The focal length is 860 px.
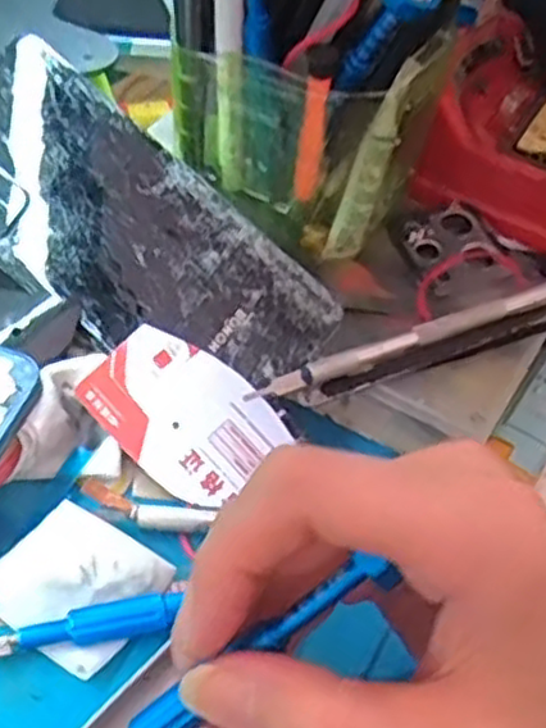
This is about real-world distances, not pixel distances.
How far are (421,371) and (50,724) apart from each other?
17.6 centimetres

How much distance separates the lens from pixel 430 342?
325 mm

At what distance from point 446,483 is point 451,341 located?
141 mm

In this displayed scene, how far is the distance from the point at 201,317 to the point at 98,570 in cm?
10.0

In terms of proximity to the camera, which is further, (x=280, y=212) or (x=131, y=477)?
(x=280, y=212)

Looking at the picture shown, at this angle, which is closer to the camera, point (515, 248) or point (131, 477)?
point (131, 477)

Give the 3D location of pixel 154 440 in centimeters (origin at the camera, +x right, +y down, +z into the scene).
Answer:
(-4.2, 2.8, 30.3)

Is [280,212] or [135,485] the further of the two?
[280,212]

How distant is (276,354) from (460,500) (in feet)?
0.455

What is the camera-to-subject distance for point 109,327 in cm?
31.1

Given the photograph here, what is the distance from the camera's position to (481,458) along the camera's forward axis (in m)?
0.206

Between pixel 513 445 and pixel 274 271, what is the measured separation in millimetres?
110

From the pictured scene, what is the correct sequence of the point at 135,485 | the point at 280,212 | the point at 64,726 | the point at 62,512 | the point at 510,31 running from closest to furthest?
the point at 64,726
the point at 62,512
the point at 135,485
the point at 280,212
the point at 510,31

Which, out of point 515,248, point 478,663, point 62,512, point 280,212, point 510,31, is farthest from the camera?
point 510,31

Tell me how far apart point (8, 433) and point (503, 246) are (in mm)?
216

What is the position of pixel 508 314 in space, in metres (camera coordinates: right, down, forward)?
(0.087, -0.017, 0.336)

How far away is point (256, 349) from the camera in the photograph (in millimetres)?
313

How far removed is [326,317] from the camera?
0.321 m

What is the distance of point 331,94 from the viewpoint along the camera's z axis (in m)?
0.296

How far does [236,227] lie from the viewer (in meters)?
0.318

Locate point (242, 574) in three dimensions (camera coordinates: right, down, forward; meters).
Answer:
(-0.007, 0.047, 0.186)

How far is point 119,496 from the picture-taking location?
29.7 cm

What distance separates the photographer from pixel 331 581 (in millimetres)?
197
